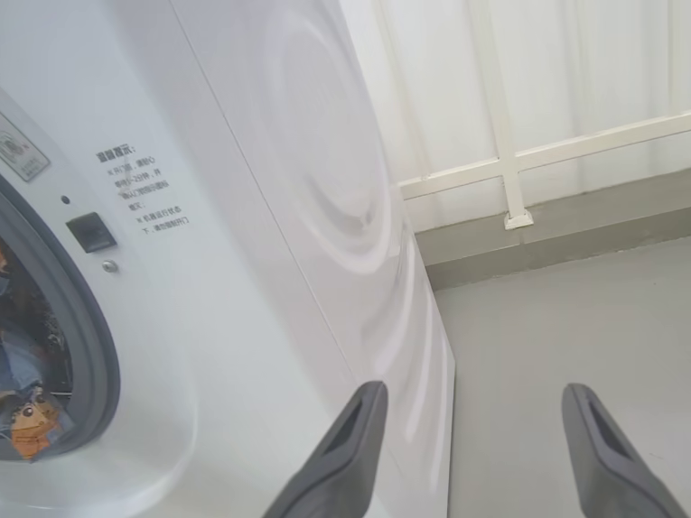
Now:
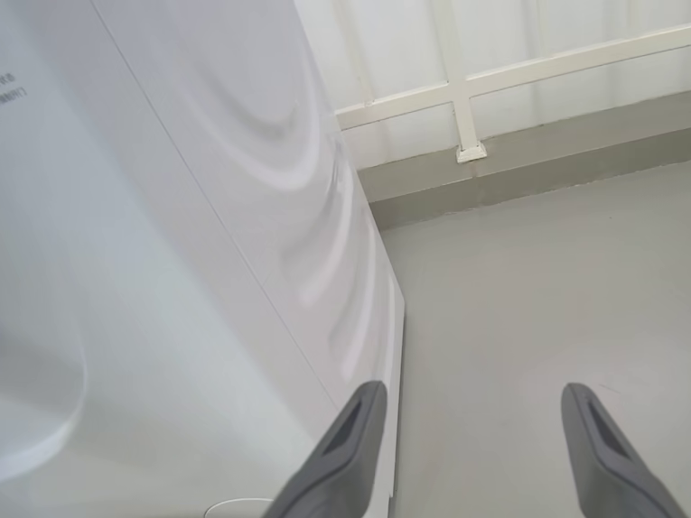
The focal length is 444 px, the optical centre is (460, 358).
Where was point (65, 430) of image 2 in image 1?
[165, 482]
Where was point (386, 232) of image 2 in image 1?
[438, 293]
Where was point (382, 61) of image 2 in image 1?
[439, 140]
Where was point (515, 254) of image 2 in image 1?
[561, 318]
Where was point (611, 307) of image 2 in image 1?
[658, 373]
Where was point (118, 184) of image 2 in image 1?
[251, 289]
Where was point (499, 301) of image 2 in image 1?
[546, 364]
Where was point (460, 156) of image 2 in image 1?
[508, 223]
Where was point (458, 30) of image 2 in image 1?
[509, 112]
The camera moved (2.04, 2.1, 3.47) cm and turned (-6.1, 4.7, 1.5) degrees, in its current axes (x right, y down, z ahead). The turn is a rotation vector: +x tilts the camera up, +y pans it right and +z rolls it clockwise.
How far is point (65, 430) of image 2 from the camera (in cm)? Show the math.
Match in image 1: (165, 482)
Lens distortion: too large to triangulate
Depth ≈ 34.1 cm
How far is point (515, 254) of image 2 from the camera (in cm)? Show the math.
Match in image 1: (561, 318)
Lens distortion: small
Corrected for the turn = (561, 318) rotated by (6.1, -4.7, -1.5) degrees = (523, 268)
Shift in y = 268 - 254 = 14 px
Pixels from centre = 268 - 358 = -90 px
Depth = (focal length · move down - pixels from centre · move ahead) / shift = (444 · 2.1 - (-90) · 3.47) / 14 = (932.4 - (-312.3)) / 14 = 1244.7 / 14 = 88.9 cm
